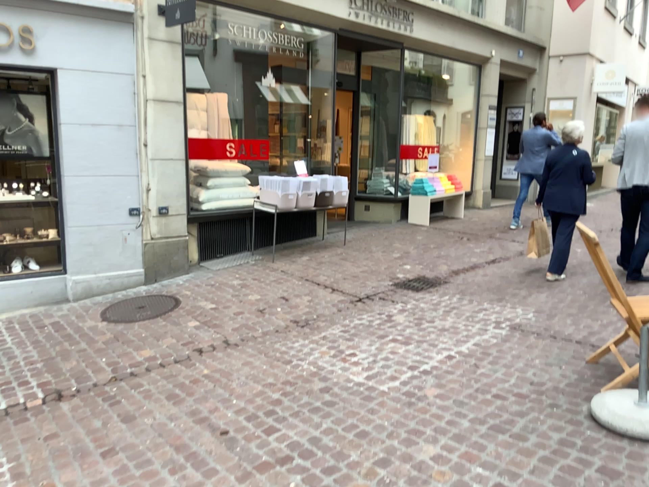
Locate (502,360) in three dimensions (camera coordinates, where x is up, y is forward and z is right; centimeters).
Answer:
(-75, 342, 117)

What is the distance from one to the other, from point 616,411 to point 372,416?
1177mm

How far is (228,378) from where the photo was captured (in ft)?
11.4

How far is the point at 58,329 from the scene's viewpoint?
4680 millimetres

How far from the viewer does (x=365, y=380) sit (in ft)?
10.8

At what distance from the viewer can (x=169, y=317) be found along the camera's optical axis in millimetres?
4852

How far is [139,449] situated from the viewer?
2.69 meters

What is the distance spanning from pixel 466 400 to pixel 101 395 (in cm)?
222

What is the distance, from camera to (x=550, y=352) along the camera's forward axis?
137 inches

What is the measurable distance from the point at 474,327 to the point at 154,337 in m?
2.54

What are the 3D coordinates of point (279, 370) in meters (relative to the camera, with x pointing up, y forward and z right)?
(-0.84, 3.54, -0.27)

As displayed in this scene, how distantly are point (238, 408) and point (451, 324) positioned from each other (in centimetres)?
189

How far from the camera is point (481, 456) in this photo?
7.83 feet

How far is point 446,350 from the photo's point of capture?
3.66m

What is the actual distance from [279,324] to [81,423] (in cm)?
179

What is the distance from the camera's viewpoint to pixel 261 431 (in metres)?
2.77

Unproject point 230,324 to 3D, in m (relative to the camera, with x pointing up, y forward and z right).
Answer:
(-0.69, 4.54, -0.75)
